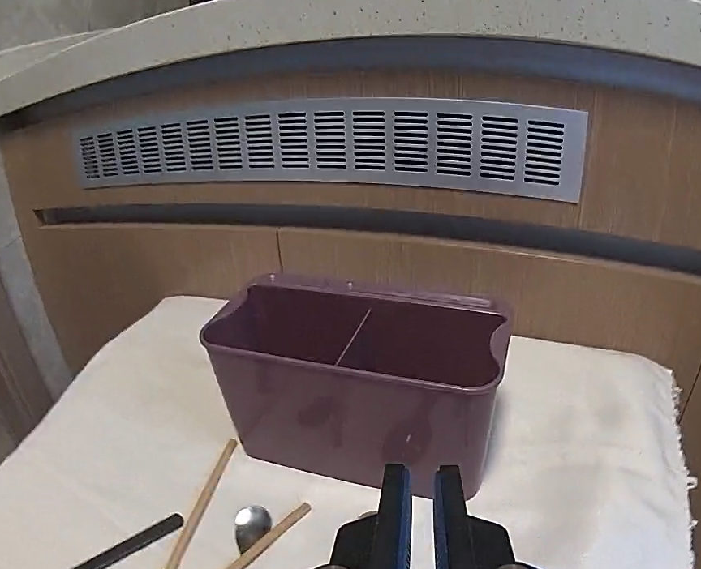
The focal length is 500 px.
| the spot at (272, 447) camera depth | 33.2 cm. |
| measured depth of the spot at (256, 404) | 31.1 cm. |
| more distant of the spot at (690, 164) / the spot at (205, 6) | The spot at (205, 6). |
| the spot at (36, 491) range from camera | 32.4 cm. |
